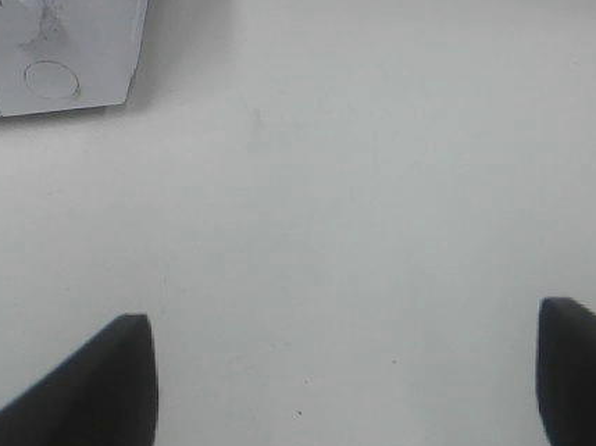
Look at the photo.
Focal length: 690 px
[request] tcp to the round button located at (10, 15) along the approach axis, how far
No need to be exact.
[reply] About 14 in along the axis.
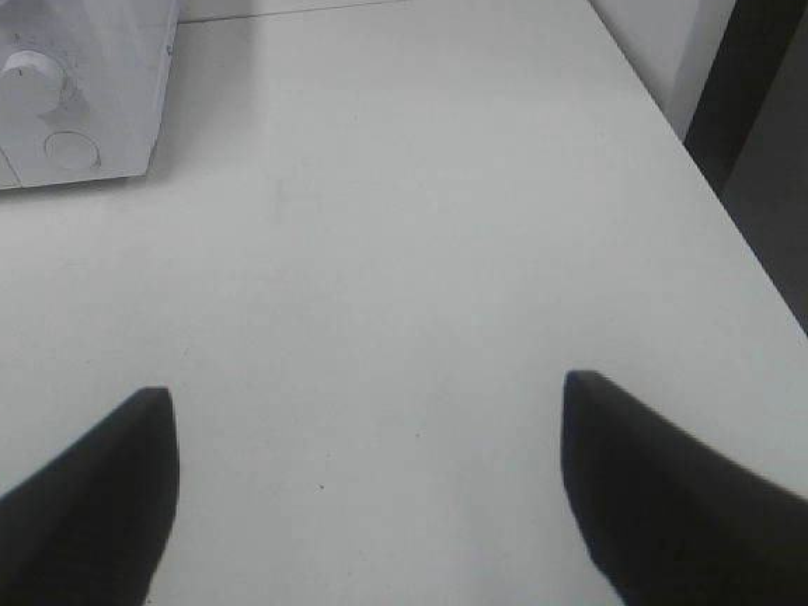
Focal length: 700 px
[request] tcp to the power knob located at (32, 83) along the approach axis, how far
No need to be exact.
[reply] About 14 in along the axis.
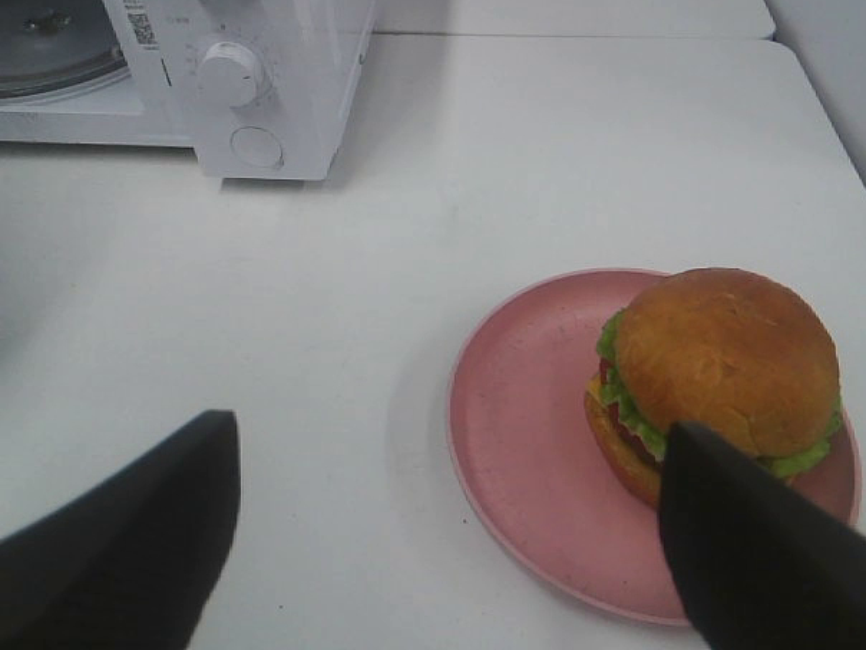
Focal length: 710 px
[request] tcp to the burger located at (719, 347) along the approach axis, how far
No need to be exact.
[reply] About 7 in along the axis.
